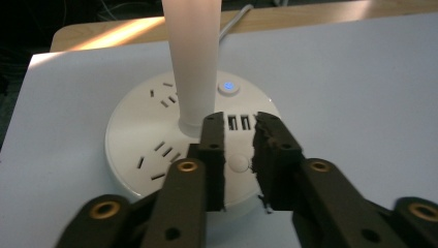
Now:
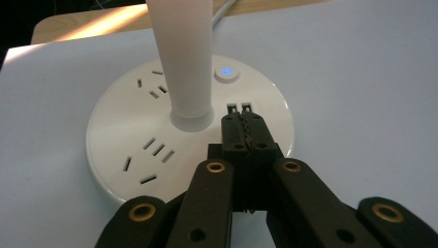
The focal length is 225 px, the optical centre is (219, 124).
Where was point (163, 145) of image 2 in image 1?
[171, 148]
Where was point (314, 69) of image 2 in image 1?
[308, 86]
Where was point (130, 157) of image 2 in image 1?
[143, 157]
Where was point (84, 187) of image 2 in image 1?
[98, 182]
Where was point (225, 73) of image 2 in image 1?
[227, 88]
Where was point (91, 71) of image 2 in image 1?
[106, 79]
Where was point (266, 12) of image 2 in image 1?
[267, 32]
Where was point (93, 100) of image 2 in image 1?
[107, 105]
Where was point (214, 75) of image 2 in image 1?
[217, 89]
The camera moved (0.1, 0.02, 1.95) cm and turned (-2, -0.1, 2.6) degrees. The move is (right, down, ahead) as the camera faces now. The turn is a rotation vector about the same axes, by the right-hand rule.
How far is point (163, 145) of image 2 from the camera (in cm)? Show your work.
Same point in image 1: (171, 148)
Lens distortion: small
With the camera's turn undone = (171, 148) rotated by (2, 0.1, -2.6) degrees = (173, 142)
Disparity in x = 173 - 163 = 10 px
Pixels from centre = 173 - 219 = -46 px
Depth = (focal length * move right - pixels from centre * move ahead) / disparity = (225 * 0.1 - (-46) * 1.95) / 10 = (22.5 - (-89.7)) / 10 = 112.2 / 10 = 11.2 cm
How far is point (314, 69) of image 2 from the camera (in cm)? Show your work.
Same point in image 1: (308, 86)
Lens distortion: small
With the camera's turn undone = (308, 86) rotated by (2, 0.1, -2.6) degrees = (307, 74)
Disparity in x = 307 - 314 = -7 px, too small to triangulate
Depth by eye ~ 20.0 cm
